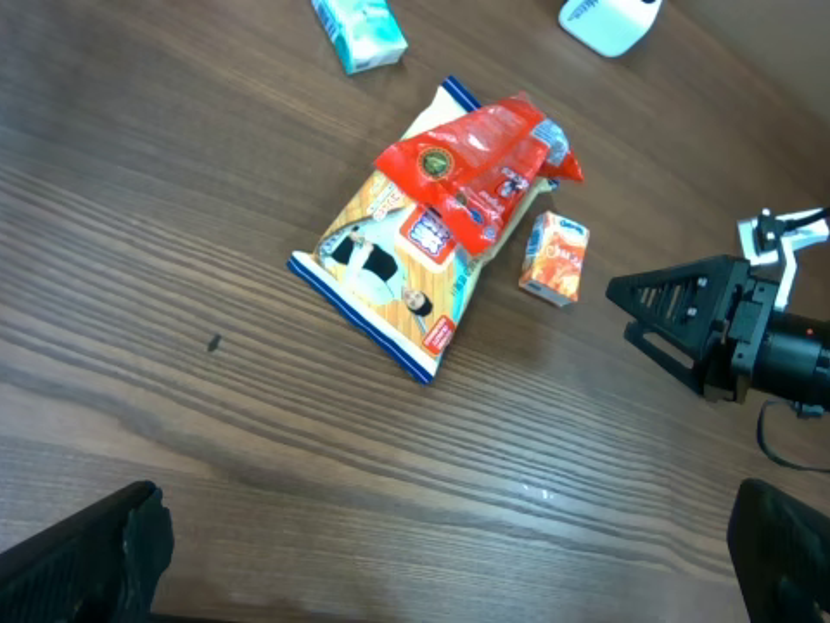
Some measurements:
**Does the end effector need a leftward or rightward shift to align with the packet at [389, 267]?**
left

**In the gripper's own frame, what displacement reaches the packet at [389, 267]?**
left 1.8 inches, down 3.1 inches, forward 12.3 inches

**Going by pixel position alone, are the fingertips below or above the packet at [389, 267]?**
below

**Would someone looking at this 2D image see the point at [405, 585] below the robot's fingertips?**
yes

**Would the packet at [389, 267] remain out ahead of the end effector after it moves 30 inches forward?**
no

